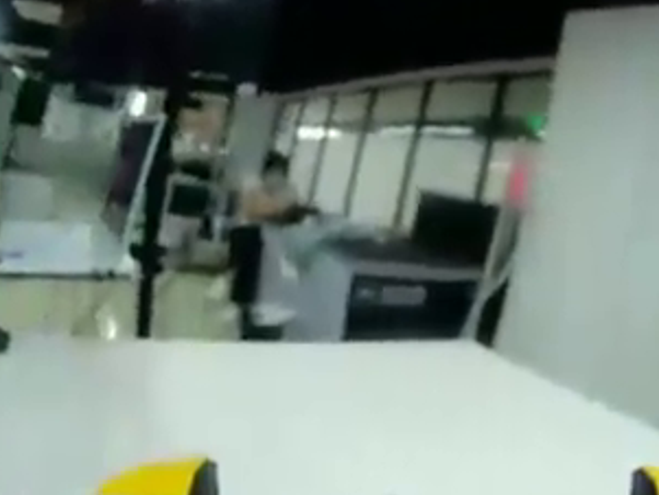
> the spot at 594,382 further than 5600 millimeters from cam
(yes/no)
No.
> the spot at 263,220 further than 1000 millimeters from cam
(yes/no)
Yes.
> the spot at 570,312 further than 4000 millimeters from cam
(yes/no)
No.
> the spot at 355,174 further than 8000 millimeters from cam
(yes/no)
No.
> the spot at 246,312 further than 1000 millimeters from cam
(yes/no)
Yes.
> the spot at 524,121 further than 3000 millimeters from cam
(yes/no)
Yes.
